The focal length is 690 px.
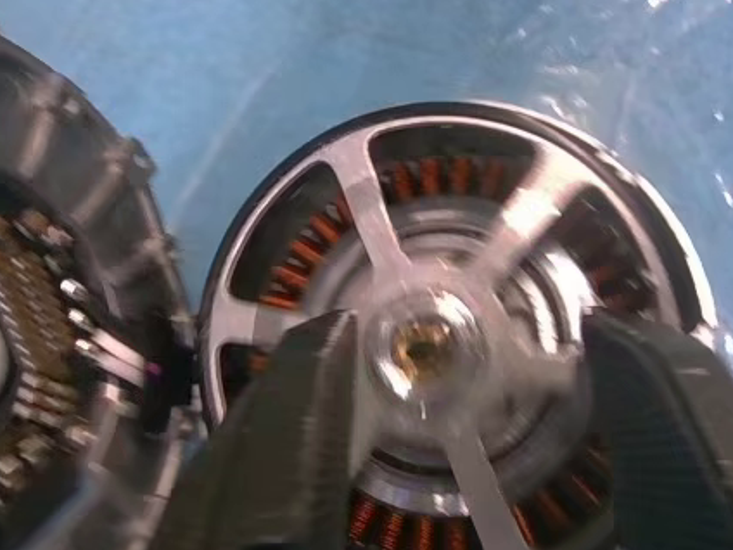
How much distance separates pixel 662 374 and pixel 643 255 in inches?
2.08

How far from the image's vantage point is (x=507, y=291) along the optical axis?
12.3cm

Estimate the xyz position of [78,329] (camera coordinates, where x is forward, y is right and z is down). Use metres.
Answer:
(0.111, -0.046, 0.009)

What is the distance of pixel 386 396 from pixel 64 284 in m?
0.056

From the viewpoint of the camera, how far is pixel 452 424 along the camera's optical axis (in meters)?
0.115

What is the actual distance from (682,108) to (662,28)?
31 mm

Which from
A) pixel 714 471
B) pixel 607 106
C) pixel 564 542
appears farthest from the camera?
pixel 607 106

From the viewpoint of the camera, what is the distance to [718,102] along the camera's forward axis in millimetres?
189

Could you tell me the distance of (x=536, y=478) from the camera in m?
0.114

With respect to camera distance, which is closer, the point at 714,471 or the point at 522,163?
the point at 714,471

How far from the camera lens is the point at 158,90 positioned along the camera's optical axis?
208 mm

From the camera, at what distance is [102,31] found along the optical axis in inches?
8.69

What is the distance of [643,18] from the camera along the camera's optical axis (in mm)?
206

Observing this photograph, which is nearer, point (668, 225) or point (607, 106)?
point (668, 225)

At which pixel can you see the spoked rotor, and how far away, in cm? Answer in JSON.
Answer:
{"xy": [353, 199], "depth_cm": 12.9}

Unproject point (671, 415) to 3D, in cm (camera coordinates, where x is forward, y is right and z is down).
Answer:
(7.0, 3.2, 1.5)

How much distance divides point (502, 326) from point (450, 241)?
2.1cm

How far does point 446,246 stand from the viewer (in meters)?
0.129
